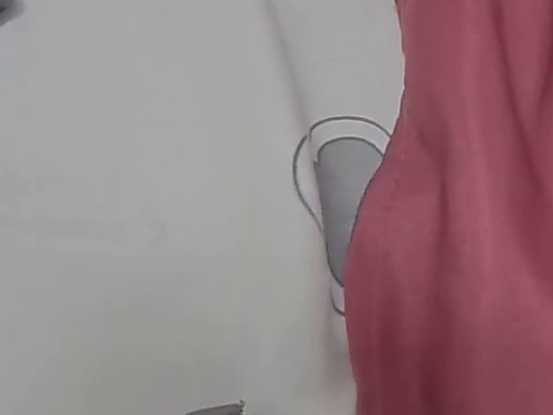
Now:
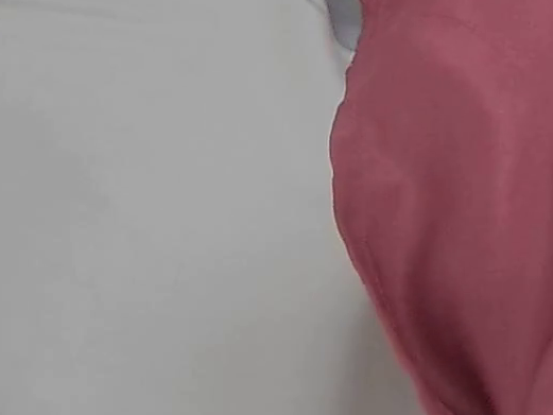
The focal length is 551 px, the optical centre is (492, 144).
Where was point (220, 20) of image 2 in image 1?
[165, 215]
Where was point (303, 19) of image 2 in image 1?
[288, 205]
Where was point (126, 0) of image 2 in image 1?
[25, 188]
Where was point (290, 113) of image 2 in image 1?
[290, 362]
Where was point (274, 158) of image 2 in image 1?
out of view
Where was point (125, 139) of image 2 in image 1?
out of view
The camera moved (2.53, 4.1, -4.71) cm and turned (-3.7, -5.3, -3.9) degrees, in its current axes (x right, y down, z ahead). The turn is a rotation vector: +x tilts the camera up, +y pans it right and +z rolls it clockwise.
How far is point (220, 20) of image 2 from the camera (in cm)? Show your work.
In image 1: (165, 215)
Lens distortion: too large to triangulate
Estimated depth ≈ 15.5 cm
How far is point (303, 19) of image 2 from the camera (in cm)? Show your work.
In image 1: (288, 205)
Lens distortion: too large to triangulate
Estimated depth ≈ 16.1 cm
